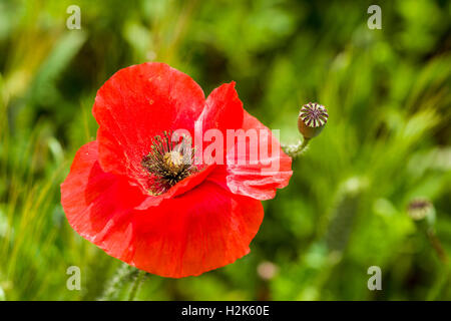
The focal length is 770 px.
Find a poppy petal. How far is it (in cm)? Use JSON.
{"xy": [157, 228], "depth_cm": 24.3}
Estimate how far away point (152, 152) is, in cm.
27.3
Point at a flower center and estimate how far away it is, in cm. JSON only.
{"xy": [168, 163], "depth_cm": 27.2}
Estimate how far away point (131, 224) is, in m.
0.243
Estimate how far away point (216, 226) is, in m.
0.246
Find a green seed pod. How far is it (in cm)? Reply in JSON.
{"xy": [312, 119], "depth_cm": 25.4}
